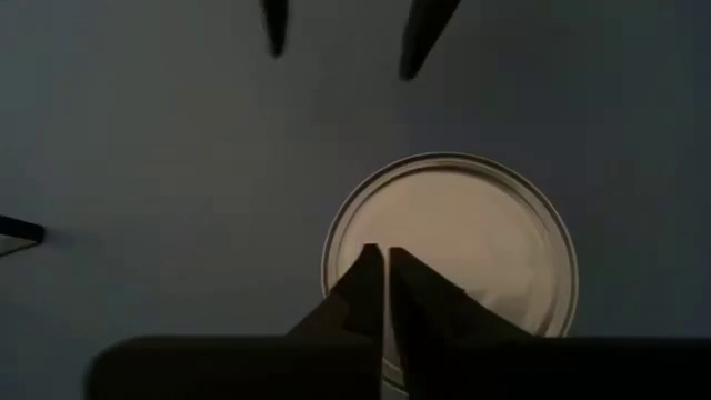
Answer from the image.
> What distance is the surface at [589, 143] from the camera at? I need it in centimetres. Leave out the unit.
16.0
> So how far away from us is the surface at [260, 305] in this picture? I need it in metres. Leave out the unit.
0.175
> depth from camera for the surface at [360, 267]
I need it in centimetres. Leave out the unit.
8.9
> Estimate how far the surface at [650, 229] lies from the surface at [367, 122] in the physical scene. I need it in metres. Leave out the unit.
0.134
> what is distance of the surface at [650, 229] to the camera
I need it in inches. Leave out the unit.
5.6
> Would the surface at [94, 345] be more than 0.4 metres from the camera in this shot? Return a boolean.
false
